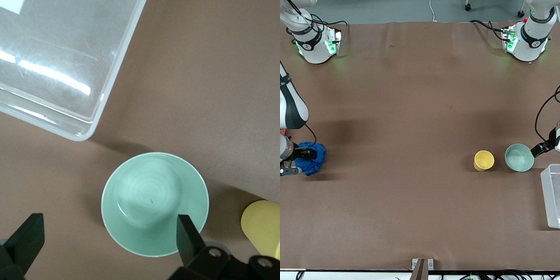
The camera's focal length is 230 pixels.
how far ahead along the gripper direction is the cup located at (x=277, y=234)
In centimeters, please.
6.1
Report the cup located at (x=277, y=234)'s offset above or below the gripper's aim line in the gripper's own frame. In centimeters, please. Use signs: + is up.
-3.6
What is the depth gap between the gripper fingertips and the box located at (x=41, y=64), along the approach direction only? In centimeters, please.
12.1
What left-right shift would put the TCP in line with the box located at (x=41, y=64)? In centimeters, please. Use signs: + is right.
-9.1
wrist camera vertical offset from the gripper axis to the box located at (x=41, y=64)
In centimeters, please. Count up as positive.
14.7
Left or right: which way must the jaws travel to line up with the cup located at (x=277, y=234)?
right
